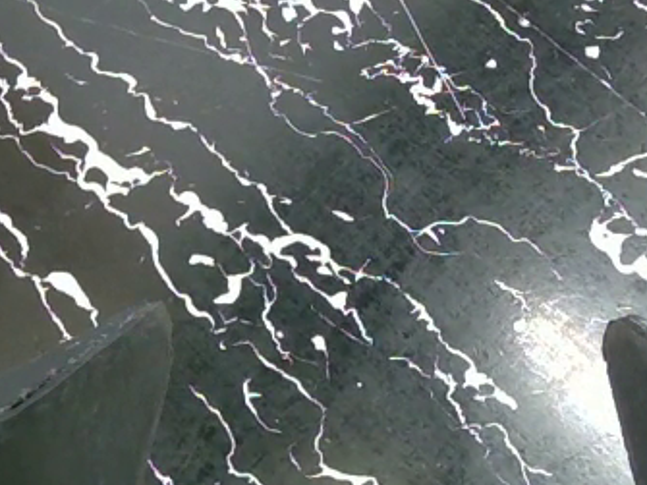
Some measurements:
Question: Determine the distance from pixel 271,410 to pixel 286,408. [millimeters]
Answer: Roughly 7 millimeters

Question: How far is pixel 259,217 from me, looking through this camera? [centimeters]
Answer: Roughly 36 centimeters

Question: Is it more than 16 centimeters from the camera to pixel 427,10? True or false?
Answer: True

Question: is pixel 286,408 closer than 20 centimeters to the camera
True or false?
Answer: False

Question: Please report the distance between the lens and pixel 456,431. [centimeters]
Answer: Roughly 33 centimeters

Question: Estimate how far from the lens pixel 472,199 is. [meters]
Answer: Roughly 0.34 meters

